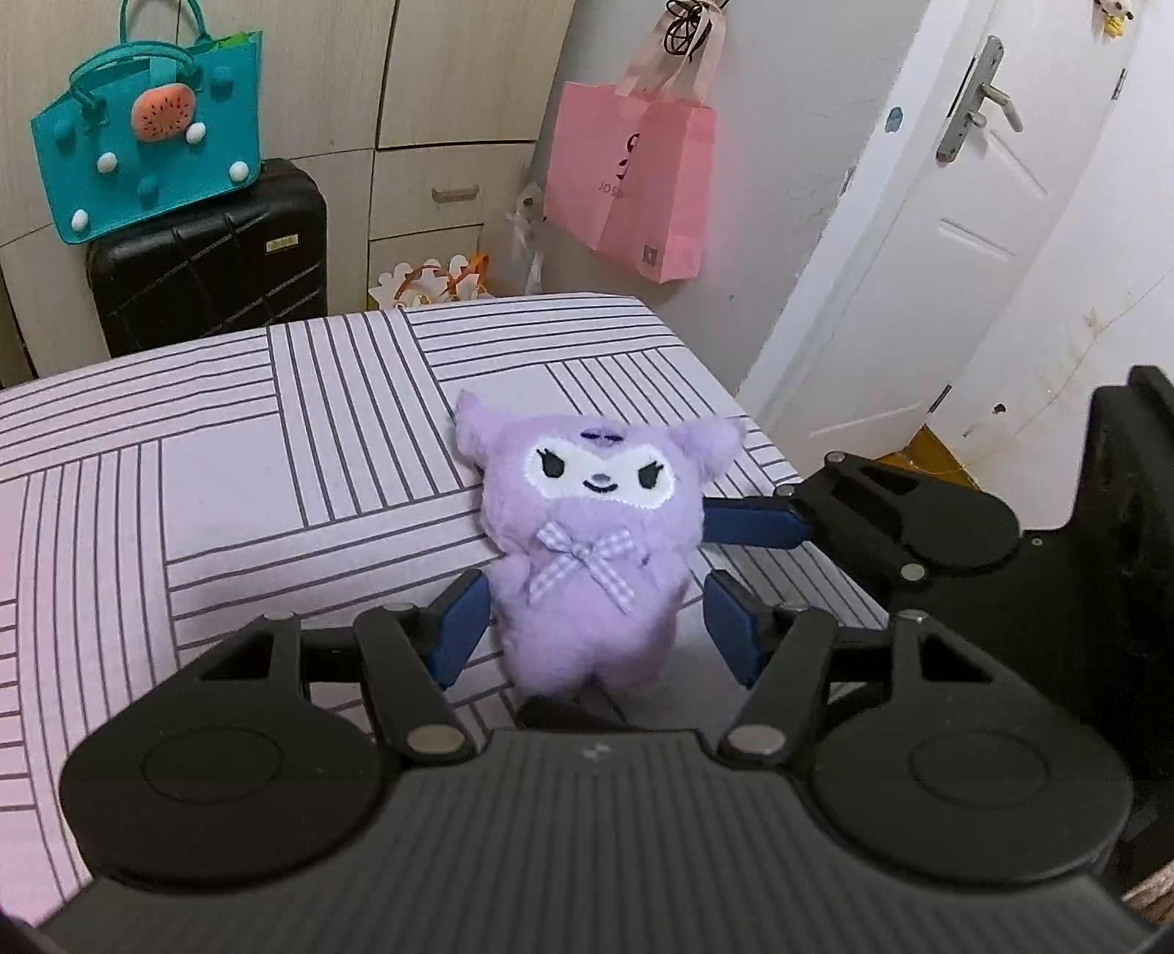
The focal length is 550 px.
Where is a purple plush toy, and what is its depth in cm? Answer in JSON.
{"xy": [588, 505], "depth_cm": 15.8}
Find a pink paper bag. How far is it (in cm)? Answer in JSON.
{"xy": [633, 147], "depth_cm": 69.0}
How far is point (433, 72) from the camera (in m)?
0.718
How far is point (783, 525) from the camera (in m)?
0.177
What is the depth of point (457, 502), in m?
0.191
